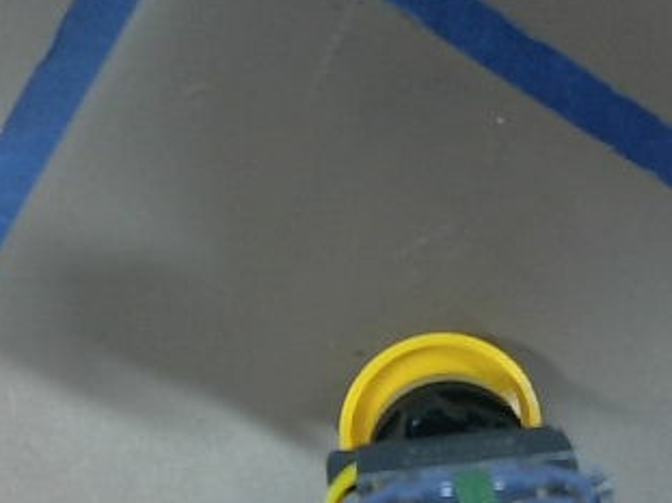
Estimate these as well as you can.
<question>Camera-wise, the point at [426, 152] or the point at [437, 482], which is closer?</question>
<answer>The point at [437, 482].</answer>
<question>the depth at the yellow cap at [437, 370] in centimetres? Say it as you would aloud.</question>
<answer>Nineteen centimetres.</answer>
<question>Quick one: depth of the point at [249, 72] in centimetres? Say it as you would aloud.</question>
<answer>Nineteen centimetres.</answer>
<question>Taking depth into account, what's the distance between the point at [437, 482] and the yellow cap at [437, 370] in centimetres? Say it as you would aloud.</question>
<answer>Five centimetres.</answer>
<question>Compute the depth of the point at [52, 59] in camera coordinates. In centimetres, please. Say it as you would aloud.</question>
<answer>Nineteen centimetres.</answer>
